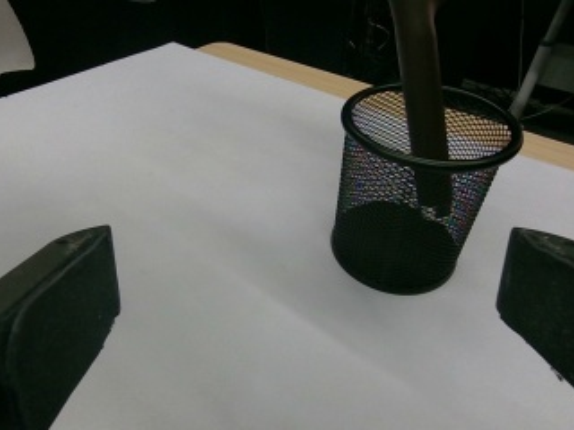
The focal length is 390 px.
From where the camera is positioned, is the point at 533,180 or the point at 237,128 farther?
the point at 237,128

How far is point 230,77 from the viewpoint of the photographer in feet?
1.578

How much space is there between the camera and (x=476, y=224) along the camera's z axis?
289 mm

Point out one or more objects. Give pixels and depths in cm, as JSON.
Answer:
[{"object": "cup", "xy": [417, 210], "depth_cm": 19.9}]

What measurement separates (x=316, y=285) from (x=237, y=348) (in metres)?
0.063

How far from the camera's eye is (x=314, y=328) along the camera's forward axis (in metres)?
0.221

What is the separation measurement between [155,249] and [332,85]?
34.6 centimetres

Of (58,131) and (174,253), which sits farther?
(58,131)

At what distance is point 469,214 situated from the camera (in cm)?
20.9

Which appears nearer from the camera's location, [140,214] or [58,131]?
[140,214]

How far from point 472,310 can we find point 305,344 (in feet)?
0.333

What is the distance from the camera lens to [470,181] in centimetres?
18.7

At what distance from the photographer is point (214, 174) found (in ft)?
1.083

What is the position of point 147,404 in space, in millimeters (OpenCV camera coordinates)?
(-68, 93, 187)

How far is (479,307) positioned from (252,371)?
0.139m

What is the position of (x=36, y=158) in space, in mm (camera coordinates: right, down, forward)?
(-227, -51, 343)

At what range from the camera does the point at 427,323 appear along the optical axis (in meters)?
0.225

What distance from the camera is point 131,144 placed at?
36.3cm
